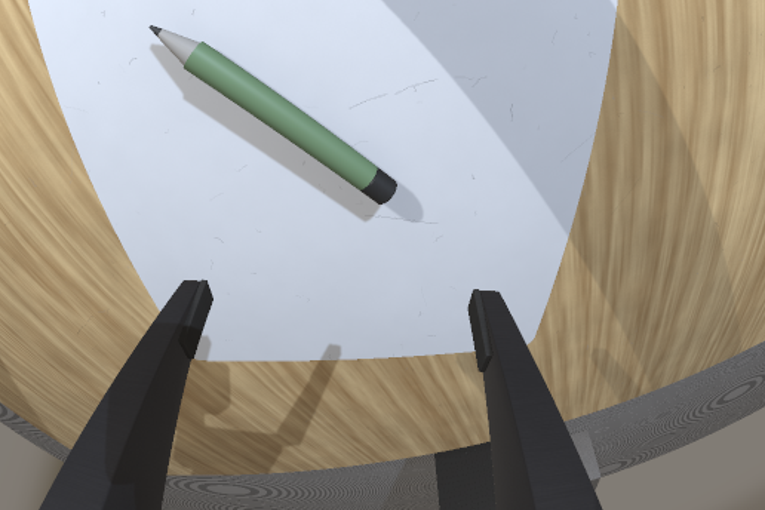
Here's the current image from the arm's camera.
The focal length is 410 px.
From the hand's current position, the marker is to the left.
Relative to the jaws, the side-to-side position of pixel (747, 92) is 23.9 cm right.
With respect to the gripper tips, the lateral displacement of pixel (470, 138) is 5.9 cm right.
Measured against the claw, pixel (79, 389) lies left.
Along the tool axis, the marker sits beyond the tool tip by 7.8 cm.
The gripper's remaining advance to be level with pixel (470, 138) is 9.5 cm.
